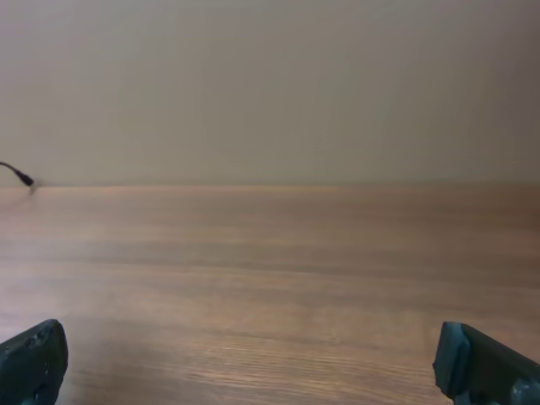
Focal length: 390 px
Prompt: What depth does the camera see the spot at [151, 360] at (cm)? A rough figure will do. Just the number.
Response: 33

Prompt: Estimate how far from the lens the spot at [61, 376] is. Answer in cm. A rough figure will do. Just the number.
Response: 9

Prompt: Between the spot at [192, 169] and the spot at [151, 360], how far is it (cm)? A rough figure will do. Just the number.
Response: 38

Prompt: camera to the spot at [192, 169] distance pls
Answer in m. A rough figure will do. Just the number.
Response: 0.66

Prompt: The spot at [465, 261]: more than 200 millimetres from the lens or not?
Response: Yep

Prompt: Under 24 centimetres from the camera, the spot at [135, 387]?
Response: Nope

